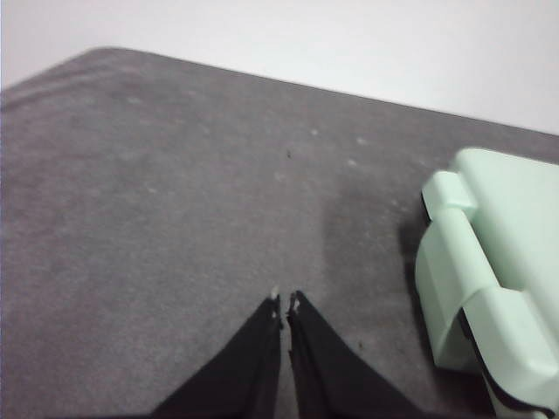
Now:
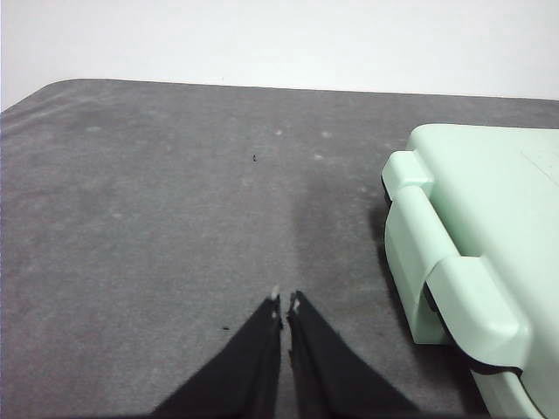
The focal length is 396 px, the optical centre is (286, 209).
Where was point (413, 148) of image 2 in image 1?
[457, 171]
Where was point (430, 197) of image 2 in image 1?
[472, 223]
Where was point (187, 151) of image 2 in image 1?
[224, 137]
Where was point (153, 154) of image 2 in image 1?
[190, 135]
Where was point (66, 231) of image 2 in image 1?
[102, 198]
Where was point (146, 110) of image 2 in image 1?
[186, 89]
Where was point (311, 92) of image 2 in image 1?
[349, 96]
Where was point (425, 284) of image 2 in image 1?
[461, 309]
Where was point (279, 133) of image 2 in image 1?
[314, 132]
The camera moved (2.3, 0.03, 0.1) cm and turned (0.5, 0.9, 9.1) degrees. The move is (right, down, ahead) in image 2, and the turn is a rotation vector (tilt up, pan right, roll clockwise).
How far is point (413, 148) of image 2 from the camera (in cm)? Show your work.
Match in image 1: (457, 171)
Lens distortion: small
Without the rotation = (457, 171) rotated by (-0.5, -0.9, -9.1) degrees = (442, 149)
Parallax in x = 442 - 413 = 29 px
Pixels from centre = 442 - 286 = 156 px
Depth = (focal length * move right - pixels from centre * move ahead) / parallax = (396 * 2.3 - 156 * 0.1) / 29 = (910.8 - 15.6) / 29 = 895.2 / 29 = 30.9 cm
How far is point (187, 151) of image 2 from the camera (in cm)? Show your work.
Match in image 1: (224, 137)
Lens distortion: small
Without the rotation = (224, 137) rotated by (-0.5, -0.9, -9.1) degrees = (207, 152)
Parallax in x = 207 - 187 = 20 px
Pixels from centre = 207 - 286 = -79 px
Depth = (focal length * move right - pixels from centre * move ahead) / parallax = (396 * 2.3 - (-79) * 0.1) / 20 = (910.8 - (-7.9)) / 20 = 918.7 / 20 = 45.9 cm
